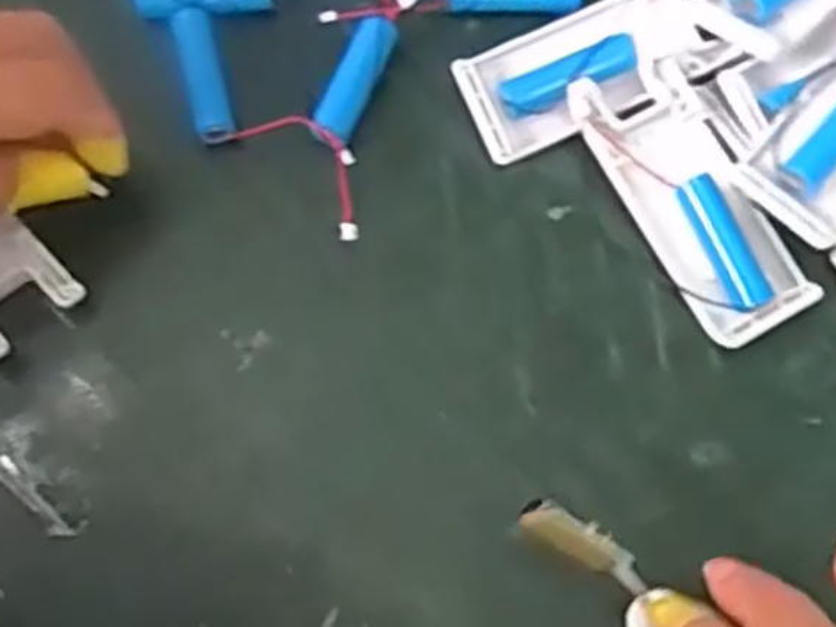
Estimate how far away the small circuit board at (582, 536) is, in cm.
29.3
